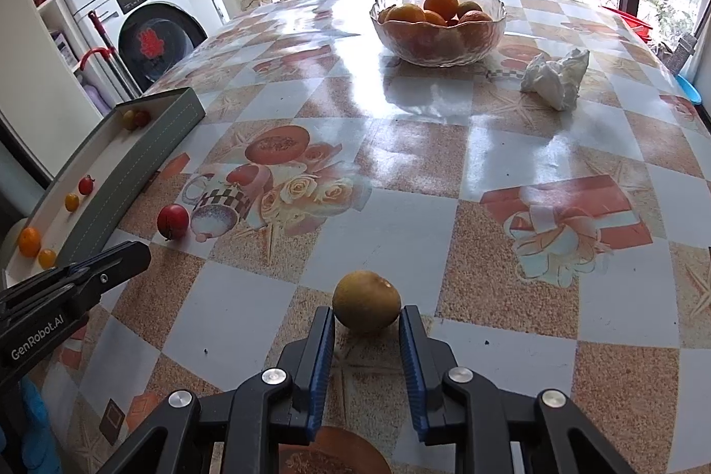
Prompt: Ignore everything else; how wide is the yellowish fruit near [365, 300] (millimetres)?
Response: 26 mm

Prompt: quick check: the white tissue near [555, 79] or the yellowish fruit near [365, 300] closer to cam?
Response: The yellowish fruit

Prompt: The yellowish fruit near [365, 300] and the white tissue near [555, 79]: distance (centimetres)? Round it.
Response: 18 cm

